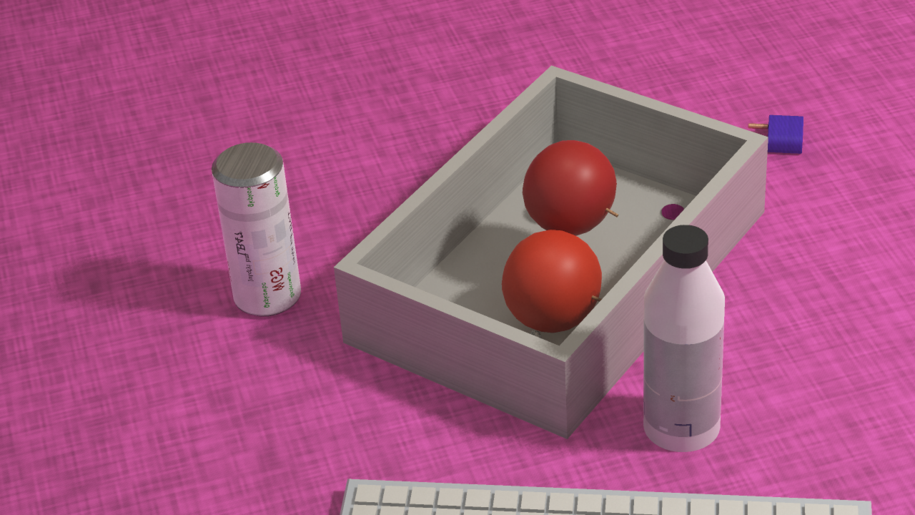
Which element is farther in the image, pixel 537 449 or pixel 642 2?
pixel 642 2

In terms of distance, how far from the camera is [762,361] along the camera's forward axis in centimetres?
147.4

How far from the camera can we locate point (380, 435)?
56.60 inches

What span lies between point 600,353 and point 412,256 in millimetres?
191

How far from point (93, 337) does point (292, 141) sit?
0.916 ft

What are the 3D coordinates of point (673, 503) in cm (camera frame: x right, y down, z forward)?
(14.5, 16.6, 134.8)

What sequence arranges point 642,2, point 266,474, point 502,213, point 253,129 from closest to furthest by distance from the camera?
point 266,474, point 502,213, point 253,129, point 642,2

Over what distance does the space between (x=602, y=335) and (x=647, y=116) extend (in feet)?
0.851

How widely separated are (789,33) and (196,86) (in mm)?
536

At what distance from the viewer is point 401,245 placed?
1.517 metres

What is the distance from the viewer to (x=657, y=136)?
63.46 inches

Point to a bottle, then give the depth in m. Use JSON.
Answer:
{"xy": [683, 345], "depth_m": 1.343}

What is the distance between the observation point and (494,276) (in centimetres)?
156.1

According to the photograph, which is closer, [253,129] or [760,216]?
[760,216]

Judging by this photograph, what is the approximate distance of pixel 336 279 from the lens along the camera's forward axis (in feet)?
4.840

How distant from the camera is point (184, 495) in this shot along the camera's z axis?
140.3 cm

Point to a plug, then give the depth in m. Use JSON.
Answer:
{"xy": [783, 133], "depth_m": 1.659}

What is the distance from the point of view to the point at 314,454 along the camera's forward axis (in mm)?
1426

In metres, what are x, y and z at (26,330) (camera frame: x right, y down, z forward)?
(-0.334, 0.057, 1.548)
